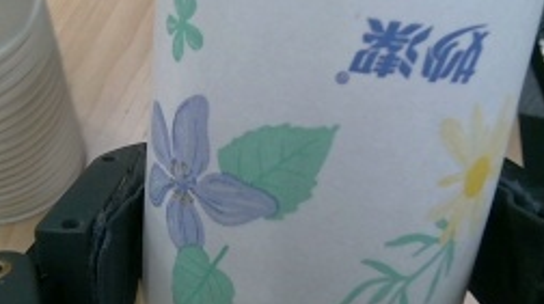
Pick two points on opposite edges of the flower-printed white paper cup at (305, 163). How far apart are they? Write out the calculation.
Real size ≈ 5.1 cm
Edges: (150, 153), (495, 177)
Size in pixels = √((495 - 150)² + (177 - 153)²) = 346 px
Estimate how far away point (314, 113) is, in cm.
5.7
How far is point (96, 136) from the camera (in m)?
0.238
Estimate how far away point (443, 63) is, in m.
0.056
